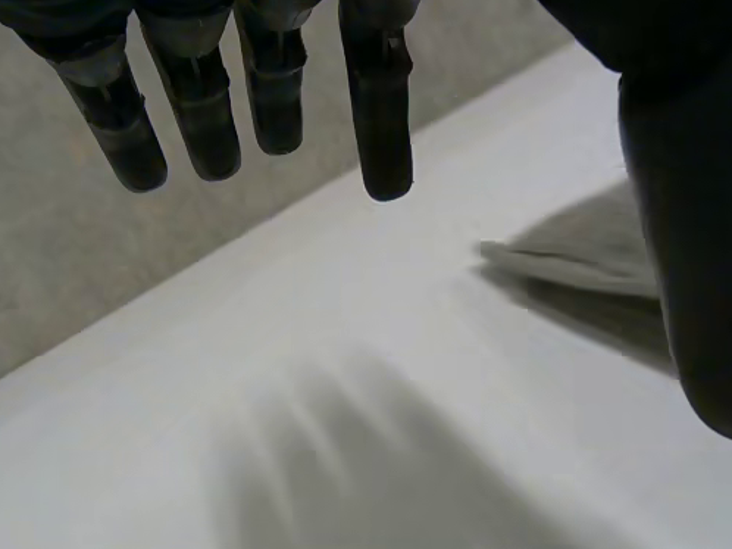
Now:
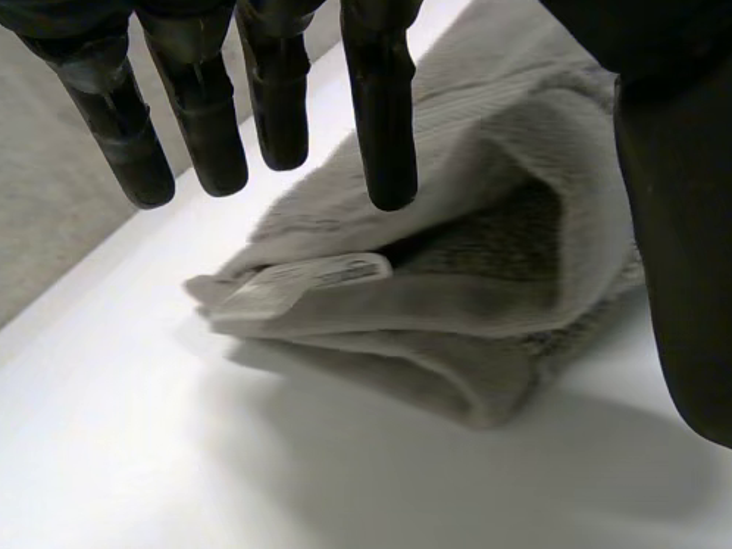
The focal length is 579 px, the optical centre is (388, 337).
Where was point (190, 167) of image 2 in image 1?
[465, 103]
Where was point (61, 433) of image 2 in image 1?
[374, 305]
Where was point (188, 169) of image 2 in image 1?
[463, 106]
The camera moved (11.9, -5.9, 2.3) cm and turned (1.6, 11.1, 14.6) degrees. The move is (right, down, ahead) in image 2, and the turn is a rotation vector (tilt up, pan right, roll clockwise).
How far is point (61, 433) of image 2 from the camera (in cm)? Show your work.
Match in image 1: (374, 305)
Lens distortion: small
With the camera's turn undone = (374, 305) rotated by (-1.6, -11.1, -14.6) degrees = (255, 340)
Disparity in x = 255 - 61 = 194 px
Pixels from centre = 255 - 388 = -133 px
Depth = (focal length * move right - pixels from centre * move ahead) / disparity = (579 * 11.9 - (-133) * 2.3) / 194 = (6890.1 - (-305.9)) / 194 = 7196 / 194 = 37.1 cm
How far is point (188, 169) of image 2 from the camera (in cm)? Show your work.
Match in image 1: (463, 106)
Lens distortion: small
With the camera's turn undone = (463, 106) rotated by (-1.6, -11.1, -14.6) degrees = (293, 127)
Disparity in x = 293 - 188 = 105 px
Pixels from centre = 293 - 388 = -95 px
Depth = (focal length * move right - pixels from centre * move ahead) / disparity = (579 * 11.9 - (-95) * 2.3) / 105 = (6890.1 - (-218.5)) / 105 = 7108.6 / 105 = 67.7 cm
